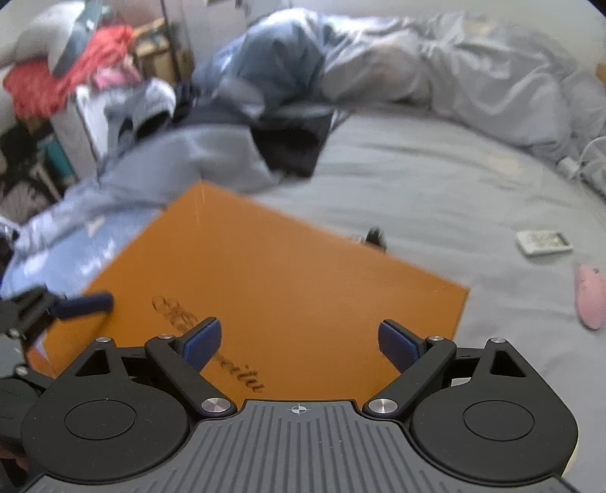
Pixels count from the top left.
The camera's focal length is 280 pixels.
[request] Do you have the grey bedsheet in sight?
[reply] yep
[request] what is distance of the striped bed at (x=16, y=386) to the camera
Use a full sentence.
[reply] This image doesn't seem to have a striped bed in it.
